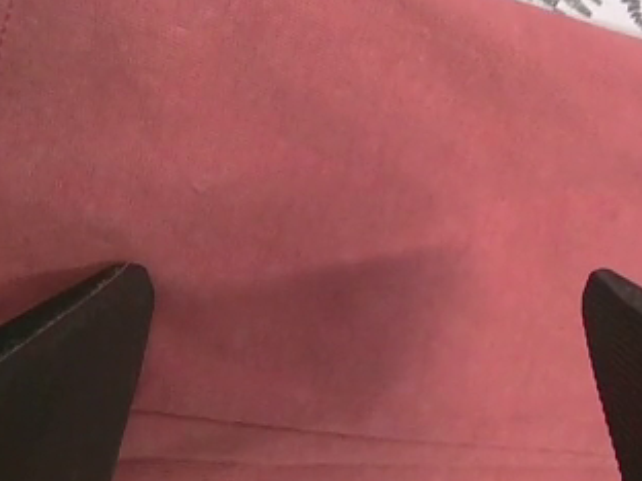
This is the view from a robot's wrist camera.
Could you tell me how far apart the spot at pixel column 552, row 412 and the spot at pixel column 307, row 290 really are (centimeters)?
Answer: 7.2 cm
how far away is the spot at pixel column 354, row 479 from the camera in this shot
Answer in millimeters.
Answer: 178 mm
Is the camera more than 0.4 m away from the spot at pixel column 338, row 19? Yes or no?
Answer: no
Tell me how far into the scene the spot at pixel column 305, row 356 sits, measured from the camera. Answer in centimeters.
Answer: 16.9 cm
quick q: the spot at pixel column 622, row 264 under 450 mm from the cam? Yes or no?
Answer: yes
